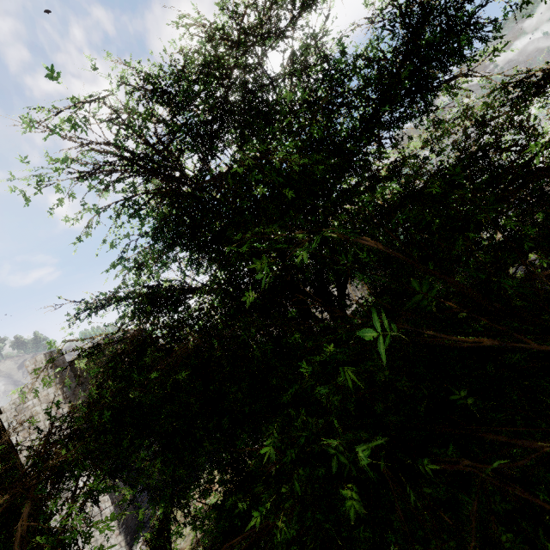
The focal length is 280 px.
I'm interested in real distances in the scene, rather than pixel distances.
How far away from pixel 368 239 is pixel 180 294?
5.68 meters

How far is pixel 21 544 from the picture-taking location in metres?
1.70

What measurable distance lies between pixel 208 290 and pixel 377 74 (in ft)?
15.2

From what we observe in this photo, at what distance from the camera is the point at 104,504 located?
15.8m

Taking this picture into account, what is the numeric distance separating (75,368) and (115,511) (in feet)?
28.8

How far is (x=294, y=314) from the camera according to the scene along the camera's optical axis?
3.22 meters

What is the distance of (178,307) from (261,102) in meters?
4.51

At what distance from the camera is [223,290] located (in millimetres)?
5289

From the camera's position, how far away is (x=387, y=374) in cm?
123

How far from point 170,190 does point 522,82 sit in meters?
6.49

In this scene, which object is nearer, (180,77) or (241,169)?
(241,169)

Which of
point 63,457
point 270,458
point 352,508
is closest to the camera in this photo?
point 352,508

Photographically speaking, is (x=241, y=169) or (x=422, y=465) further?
(x=241, y=169)

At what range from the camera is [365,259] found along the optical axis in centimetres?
138

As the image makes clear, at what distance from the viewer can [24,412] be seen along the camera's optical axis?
16469 millimetres

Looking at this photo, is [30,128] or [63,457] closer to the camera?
[30,128]

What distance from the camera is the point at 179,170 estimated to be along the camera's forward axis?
8.63 feet

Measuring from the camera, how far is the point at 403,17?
2.67 metres

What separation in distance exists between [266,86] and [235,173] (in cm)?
190

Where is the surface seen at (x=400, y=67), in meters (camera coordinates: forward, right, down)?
(3.45, 1.57, -2.61)

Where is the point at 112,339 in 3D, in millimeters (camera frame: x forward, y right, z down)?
(4488, -2658, 1059)

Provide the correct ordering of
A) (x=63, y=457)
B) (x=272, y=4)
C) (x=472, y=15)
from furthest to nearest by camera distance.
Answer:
(x=272, y=4) → (x=472, y=15) → (x=63, y=457)

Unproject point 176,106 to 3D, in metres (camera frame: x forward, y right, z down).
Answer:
(3.63, -1.30, -2.23)
